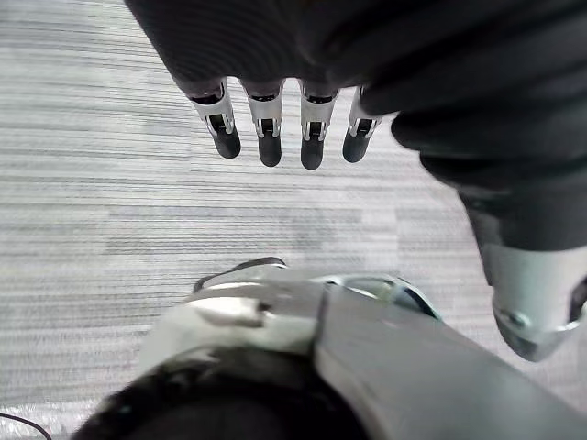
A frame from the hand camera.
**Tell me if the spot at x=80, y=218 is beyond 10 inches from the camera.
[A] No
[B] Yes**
[B] Yes

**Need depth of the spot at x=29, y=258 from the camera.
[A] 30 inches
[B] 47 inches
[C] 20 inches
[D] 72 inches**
[C] 20 inches

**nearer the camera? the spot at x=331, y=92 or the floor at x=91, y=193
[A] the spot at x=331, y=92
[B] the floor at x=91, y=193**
[A] the spot at x=331, y=92

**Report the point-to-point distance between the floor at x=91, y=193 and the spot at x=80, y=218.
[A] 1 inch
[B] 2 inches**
[B] 2 inches

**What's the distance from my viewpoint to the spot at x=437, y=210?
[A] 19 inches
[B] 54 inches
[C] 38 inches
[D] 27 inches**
[D] 27 inches

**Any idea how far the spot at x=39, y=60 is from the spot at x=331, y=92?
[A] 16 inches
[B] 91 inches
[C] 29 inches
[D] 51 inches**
[C] 29 inches

